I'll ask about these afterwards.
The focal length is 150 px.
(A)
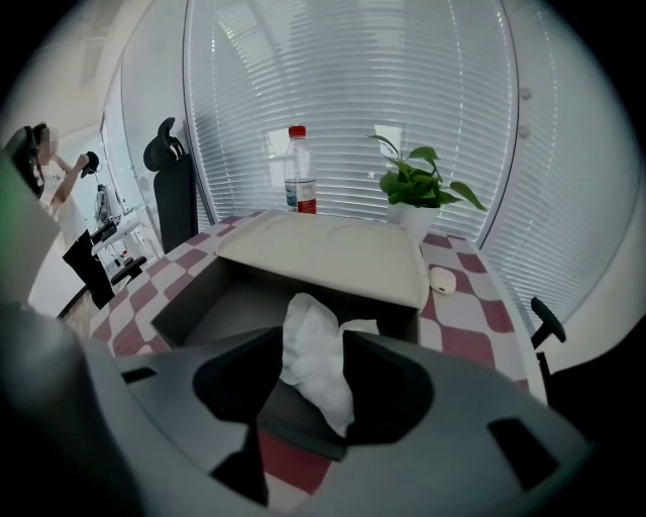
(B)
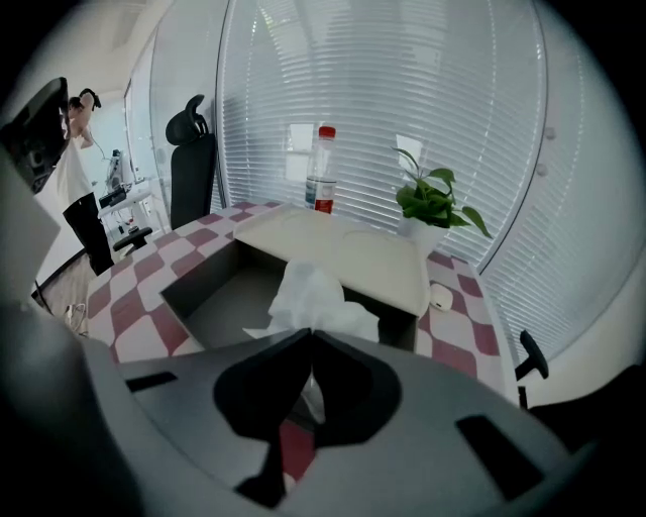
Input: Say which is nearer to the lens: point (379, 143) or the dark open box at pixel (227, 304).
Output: Pretty sure it's the dark open box at pixel (227, 304).
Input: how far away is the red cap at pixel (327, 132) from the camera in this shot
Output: That's 23.5 cm.
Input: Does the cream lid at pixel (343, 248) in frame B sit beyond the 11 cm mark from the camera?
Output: yes
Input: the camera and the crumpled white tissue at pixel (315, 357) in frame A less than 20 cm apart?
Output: yes
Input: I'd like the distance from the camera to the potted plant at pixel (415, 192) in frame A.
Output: Around 22.5 cm.
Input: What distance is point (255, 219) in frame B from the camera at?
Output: Point (255, 219) in frame B sits about 21.7 cm away.
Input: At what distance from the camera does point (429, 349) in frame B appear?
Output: I'd say 15.5 cm.
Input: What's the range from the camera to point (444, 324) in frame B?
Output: The depth is 18.6 cm.
